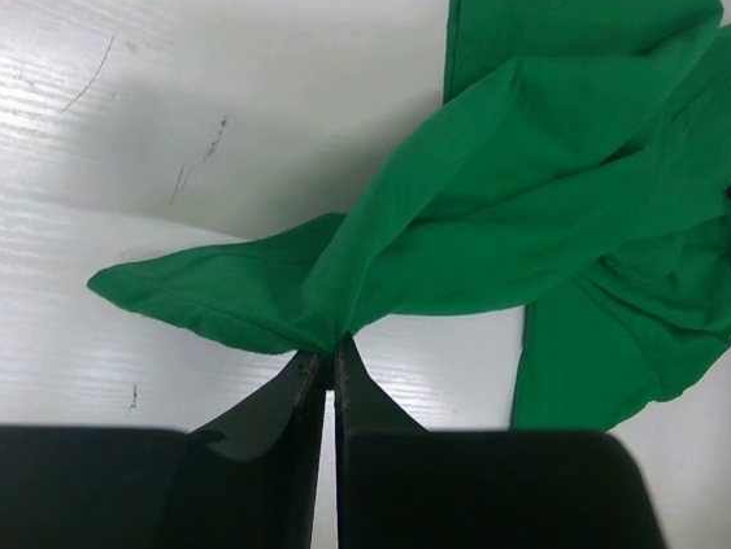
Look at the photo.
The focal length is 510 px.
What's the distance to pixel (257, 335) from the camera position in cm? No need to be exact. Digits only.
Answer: 19
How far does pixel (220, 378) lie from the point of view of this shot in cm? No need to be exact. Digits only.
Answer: 26
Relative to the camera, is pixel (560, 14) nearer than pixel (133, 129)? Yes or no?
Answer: No.
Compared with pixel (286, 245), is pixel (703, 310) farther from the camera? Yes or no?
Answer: Yes.
